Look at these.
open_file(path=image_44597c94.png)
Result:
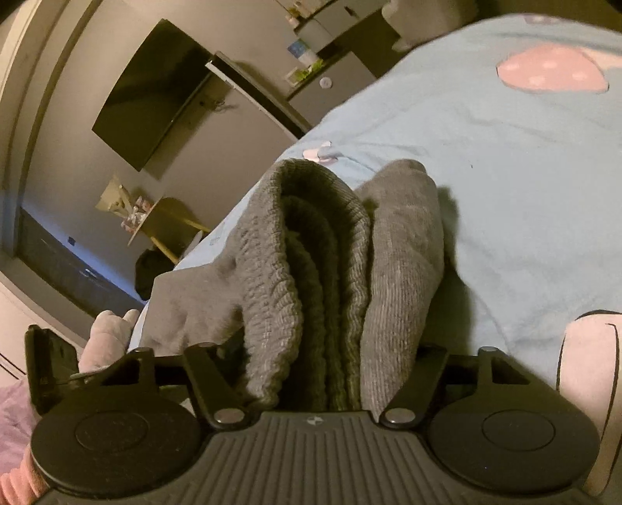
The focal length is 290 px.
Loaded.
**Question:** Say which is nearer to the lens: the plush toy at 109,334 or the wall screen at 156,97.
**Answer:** The plush toy.

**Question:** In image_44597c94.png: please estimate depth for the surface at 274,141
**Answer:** 1.77 metres.

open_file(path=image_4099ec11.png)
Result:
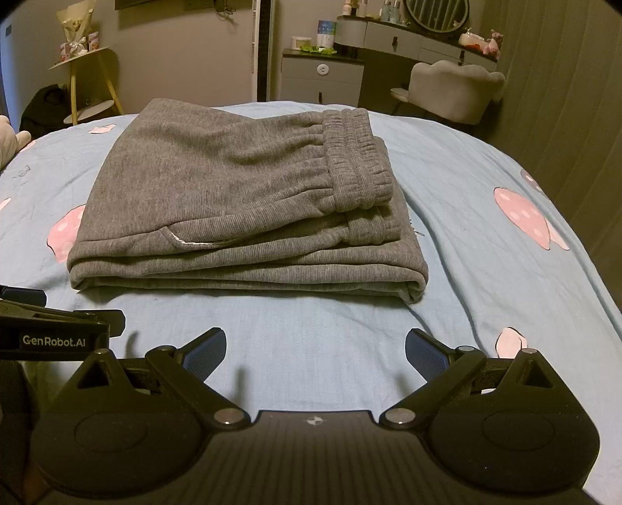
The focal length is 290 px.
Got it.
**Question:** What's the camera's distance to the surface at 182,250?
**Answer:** 0.19 metres.

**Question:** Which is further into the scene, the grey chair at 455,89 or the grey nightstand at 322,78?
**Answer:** The grey nightstand.

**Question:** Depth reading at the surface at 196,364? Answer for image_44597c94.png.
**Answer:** 0.08 metres.

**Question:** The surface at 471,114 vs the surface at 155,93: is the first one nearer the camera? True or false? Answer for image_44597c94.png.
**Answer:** True.

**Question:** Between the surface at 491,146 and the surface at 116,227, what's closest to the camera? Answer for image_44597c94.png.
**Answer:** The surface at 491,146.

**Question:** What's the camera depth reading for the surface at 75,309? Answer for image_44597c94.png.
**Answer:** 2.30 metres.

